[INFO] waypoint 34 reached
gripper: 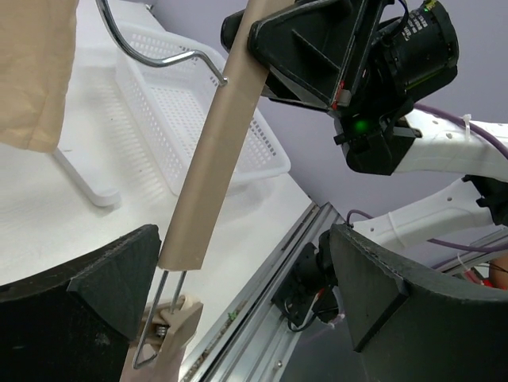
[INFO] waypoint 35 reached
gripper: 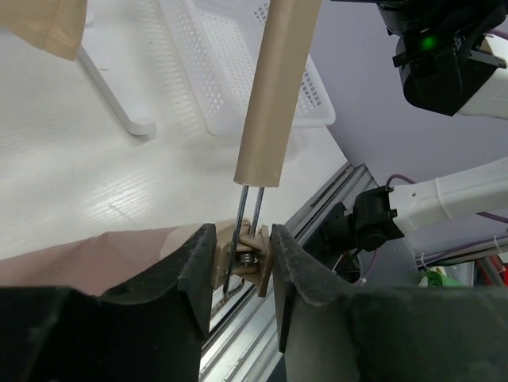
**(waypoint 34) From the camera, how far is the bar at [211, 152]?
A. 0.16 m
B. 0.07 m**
A

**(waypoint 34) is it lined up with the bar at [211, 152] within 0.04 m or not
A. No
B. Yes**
B

